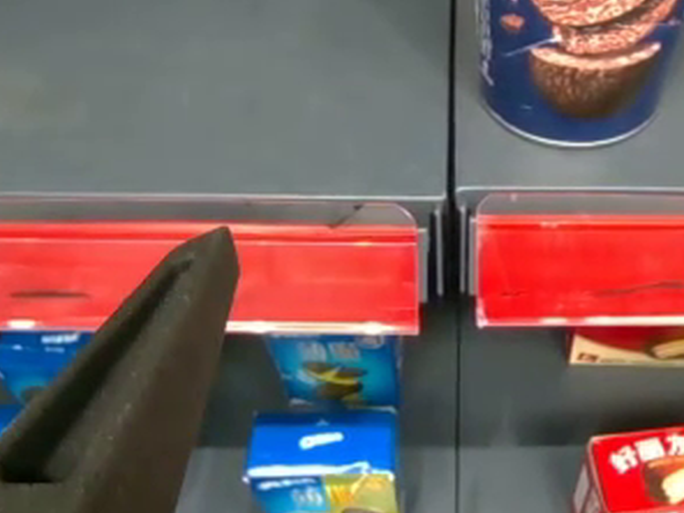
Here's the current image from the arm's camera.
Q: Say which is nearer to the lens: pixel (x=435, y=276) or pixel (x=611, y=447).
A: Closer: pixel (x=435, y=276)
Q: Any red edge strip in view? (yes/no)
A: yes
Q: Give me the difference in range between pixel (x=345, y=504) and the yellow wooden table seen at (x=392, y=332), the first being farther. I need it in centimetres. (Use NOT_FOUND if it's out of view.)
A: NOT_FOUND
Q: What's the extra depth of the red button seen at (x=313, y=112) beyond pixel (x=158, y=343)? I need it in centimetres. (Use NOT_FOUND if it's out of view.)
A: NOT_FOUND
